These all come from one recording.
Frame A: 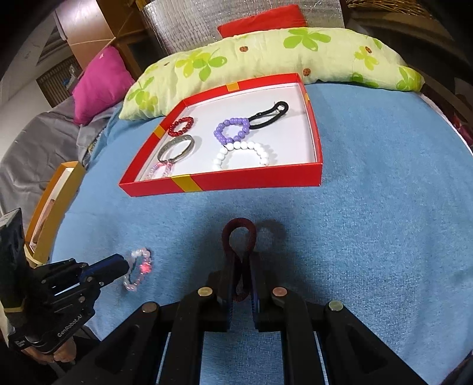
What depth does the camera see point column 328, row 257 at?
123 millimetres
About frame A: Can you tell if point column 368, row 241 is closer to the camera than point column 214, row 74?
yep
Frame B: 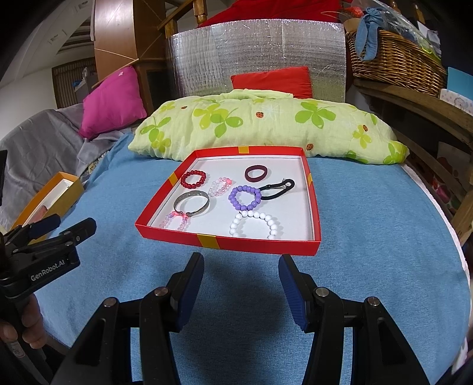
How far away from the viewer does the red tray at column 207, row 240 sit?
227 millimetres
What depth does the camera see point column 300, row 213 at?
267 millimetres
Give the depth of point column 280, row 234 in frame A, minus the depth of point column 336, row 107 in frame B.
-225 millimetres
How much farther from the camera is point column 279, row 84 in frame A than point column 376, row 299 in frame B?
232 millimetres
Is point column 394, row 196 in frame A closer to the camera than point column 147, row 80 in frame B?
yep
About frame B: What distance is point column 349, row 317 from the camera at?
62 millimetres
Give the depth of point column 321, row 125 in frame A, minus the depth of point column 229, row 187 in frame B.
-126 millimetres
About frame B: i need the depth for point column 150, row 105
809 millimetres
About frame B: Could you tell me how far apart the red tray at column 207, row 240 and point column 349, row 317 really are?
190 millimetres
